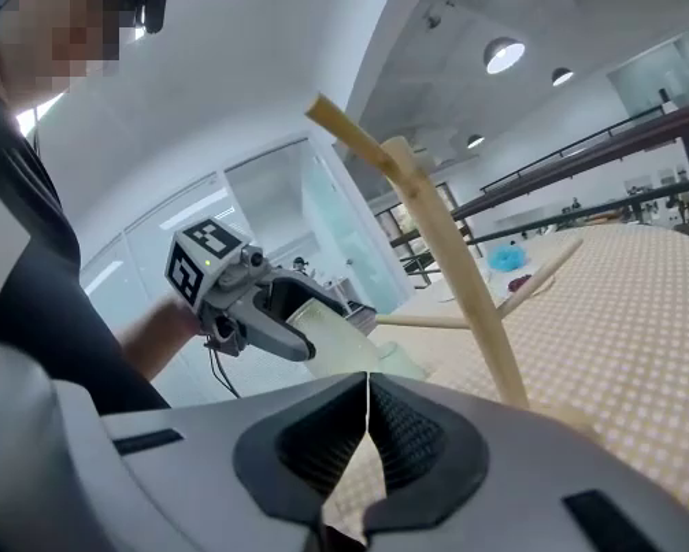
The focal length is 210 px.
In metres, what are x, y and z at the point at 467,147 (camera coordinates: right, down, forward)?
(3.464, -3.761, 4.725)

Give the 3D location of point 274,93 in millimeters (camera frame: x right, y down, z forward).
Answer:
(-835, -2007, 1823)

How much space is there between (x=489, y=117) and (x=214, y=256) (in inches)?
283.31

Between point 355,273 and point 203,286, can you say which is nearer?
point 203,286

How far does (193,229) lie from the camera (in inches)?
7.86

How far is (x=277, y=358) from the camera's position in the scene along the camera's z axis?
1.72 m

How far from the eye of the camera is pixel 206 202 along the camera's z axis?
168.8cm

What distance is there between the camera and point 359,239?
2115 mm

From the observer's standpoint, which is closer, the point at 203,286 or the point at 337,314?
the point at 203,286

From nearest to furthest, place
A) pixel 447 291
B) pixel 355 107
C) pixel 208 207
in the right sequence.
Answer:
pixel 447 291, pixel 355 107, pixel 208 207

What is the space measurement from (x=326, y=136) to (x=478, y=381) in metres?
2.36

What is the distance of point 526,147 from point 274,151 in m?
6.62

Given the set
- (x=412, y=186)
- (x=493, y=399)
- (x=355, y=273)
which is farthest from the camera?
(x=355, y=273)

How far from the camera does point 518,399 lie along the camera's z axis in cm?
11.0

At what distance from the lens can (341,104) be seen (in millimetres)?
1489

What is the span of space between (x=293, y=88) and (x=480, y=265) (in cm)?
264.7

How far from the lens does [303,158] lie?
2.20 meters

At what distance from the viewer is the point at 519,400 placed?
0.11 metres

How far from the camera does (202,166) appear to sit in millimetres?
1695

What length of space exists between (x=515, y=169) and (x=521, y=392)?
24.788 ft

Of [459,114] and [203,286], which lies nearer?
[203,286]

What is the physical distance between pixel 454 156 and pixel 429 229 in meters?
5.70

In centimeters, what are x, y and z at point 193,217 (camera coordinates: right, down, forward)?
(-138.2, -52.4, 166.3)
